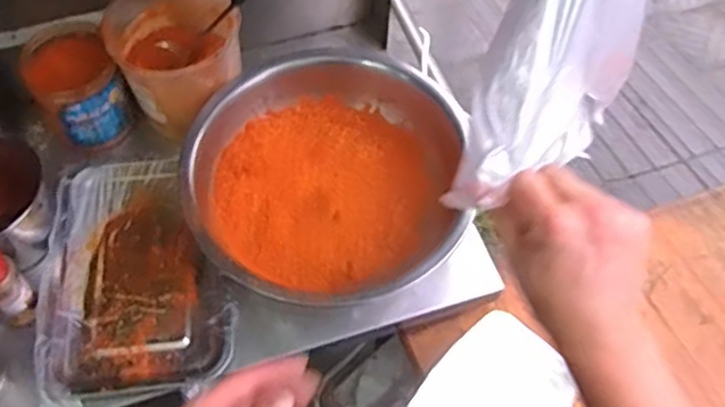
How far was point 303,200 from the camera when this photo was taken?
87.7 centimetres

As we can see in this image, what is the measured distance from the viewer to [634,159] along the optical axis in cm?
210.2

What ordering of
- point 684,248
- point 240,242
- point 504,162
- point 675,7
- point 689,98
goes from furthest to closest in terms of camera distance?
1. point 675,7
2. point 689,98
3. point 684,248
4. point 240,242
5. point 504,162

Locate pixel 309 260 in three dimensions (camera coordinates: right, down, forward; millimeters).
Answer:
(-67, 70, 841)

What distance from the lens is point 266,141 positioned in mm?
897

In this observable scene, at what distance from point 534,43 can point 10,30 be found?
2.330 ft

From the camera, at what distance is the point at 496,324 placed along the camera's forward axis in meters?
0.81

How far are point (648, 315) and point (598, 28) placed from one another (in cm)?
50.7

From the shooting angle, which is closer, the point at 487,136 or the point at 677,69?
the point at 487,136

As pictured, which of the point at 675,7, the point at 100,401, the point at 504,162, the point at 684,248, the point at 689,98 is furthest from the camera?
the point at 675,7

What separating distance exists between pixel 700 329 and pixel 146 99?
0.74 m

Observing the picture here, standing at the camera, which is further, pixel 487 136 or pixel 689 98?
pixel 689 98

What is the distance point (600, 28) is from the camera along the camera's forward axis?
0.49 m

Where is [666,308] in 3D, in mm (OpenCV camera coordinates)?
(376, 129, 894)

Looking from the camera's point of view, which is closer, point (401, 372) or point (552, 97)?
point (552, 97)

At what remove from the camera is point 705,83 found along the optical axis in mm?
2253

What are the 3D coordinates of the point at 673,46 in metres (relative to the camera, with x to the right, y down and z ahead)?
(1.055, -0.542, 2.392)

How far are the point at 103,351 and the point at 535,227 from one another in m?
0.56

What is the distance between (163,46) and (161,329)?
0.37 metres

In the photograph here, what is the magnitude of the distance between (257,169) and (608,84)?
1.544 ft

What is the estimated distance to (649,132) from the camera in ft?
7.07

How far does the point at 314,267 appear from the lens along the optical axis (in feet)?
2.75

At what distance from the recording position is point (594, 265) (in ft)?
1.39
